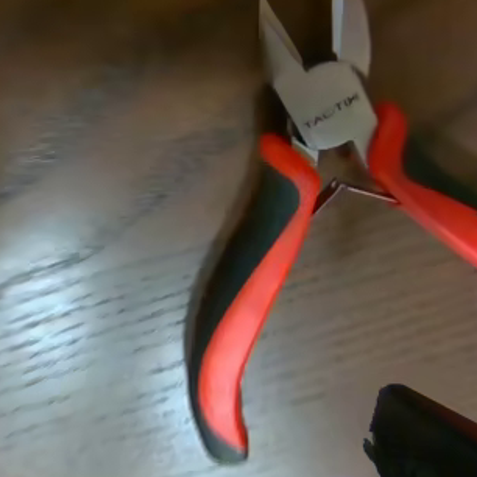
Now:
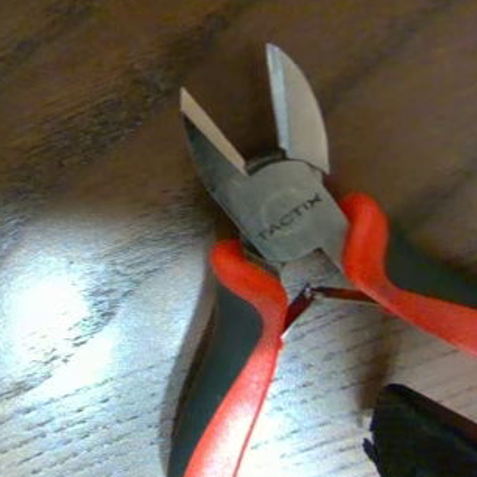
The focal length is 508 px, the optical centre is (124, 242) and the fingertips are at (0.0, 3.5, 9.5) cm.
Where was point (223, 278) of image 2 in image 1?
[270, 157]
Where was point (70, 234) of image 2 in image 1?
[143, 118]
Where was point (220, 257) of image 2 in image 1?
[269, 144]
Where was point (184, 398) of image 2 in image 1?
[212, 282]
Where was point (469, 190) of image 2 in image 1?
[469, 117]
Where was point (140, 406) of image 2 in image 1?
[173, 286]
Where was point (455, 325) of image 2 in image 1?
[452, 218]
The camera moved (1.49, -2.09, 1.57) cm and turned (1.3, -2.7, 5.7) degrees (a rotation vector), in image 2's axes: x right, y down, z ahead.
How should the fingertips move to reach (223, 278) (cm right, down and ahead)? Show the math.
In image 1: (270, 157)
Lens distortion: small
Without the rotation = (270, 157) rotated by (-1.3, 2.7, -5.7) degrees = (287, 152)
Shift in y = 152 - 278 = -126 px
Pixels from centre = 152 - 242 = -90 px
Depth = (focal length * move down - pixels from centre * move ahead) / shift = (508 * (-2.09) - (-90) * 1.57) / (-126) = (-1061.72 - (-141.3)) / (-126) = -920.42 / (-126) = 7.3 cm
Right of the camera = (x - centre x) * depth / focal length = (223 - 124) * 7.3 / 508 = 1.4 cm
Down from the camera = (y - centre y) * depth / focal length = (278 - 242) * 7.3 / 508 = 0.5 cm
From the fingertips = (right, down, depth) - fingertips = (1.4, 0.5, 7.3) - (0.0, 3.5, 9.5) = (1.4, -3.0, -2.2) cm
Between the fingers? no
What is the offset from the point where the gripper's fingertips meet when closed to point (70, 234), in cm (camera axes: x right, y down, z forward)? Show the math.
In image 1: (143, 118)
Lens distortion: small
Without the rotation = (143, 118) rotated by (-1.3, 2.7, -5.7) degrees = (155, 127)
Shift in y = 127 - 234 = -107 px
Pixels from centre = 127 - 242 = -115 px
Depth = (focal length * move down - pixels from centre * move ahead) / shift = (508 * (-2.09) - (-115) * 1.57) / (-107) = (-1061.72 - (-180.55)) / (-107) = -881.17 / (-107) = 8.2 cm
Right of the camera = (x - centre x) * depth / focal length = (70 - 124) * 8.2 / 508 = -0.9 cm
Down from the camera = (y - centre y) * depth / focal length = (234 - 242) * 8.2 / 508 = -0.1 cm
From the fingertips = (right, down, depth) - fingertips = (-0.9, -0.1, 8.2) - (0.0, 3.5, 9.5) = (-0.9, -3.6, -1.3) cm
Between the fingers? no
